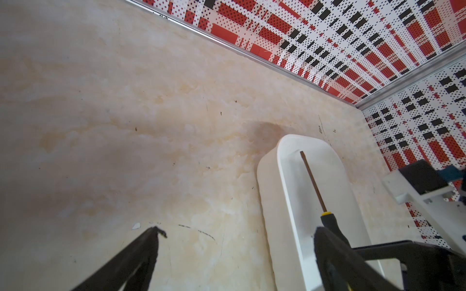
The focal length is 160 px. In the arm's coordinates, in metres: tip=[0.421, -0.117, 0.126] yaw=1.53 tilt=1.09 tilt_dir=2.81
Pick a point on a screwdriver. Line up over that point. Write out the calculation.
Screwdriver: pixel (327, 217)
Where the gripper would land: (183, 242)
Error right in the picture ≈ 0.180 m
Error up in the picture ≈ 0.029 m
Picture right, in the arm's axes = (cos(yaw), sin(yaw)) = (cos(1.53), sin(1.53)) = (0.041, 0.999)
Picture up, in the arm's axes = (-sin(yaw), cos(yaw)) = (-0.999, 0.041)
Move = error right × picture right + error up × picture up = 0.180 × (0.041, 0.999) + 0.029 × (-0.999, 0.041) = (-0.022, 0.181) m
New position = tip + move = (0.421, -0.117) + (-0.022, 0.181) = (0.399, 0.064) m
Length of the move = √((-0.022)² + 0.181²) = 0.182 m
Lined up before the move (within 0.02 m)? 0.182 ≥ 0.02, so no
